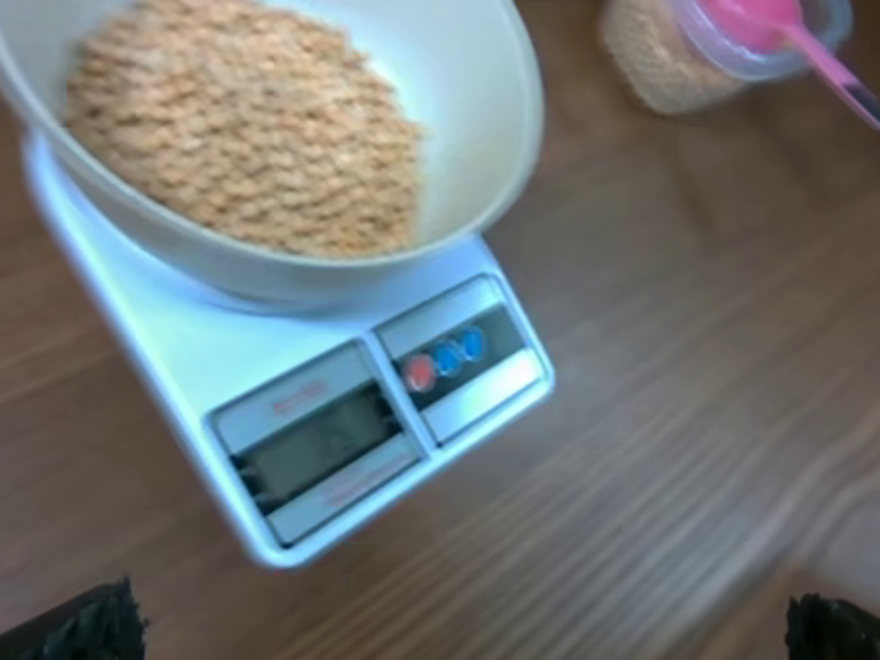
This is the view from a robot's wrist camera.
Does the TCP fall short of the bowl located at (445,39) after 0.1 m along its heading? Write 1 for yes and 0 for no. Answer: 1
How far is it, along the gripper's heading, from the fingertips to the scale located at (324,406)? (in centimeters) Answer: roughly 16.1 cm
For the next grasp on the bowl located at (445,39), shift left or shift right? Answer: left
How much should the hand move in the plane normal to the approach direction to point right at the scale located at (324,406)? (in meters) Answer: 0.059 m left and 0.053 m down
